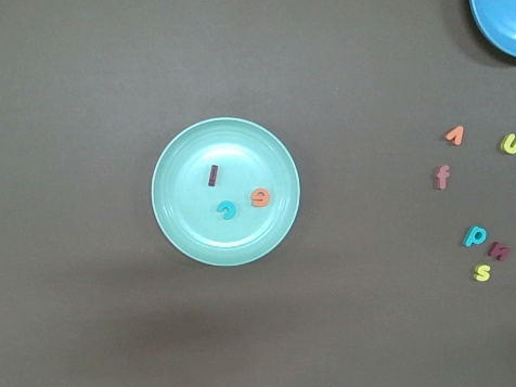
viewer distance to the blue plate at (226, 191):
0.578 m
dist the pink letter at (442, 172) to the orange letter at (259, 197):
0.262 m
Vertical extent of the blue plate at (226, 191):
0.021 m
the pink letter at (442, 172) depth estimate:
0.587 m
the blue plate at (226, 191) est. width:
0.197 m
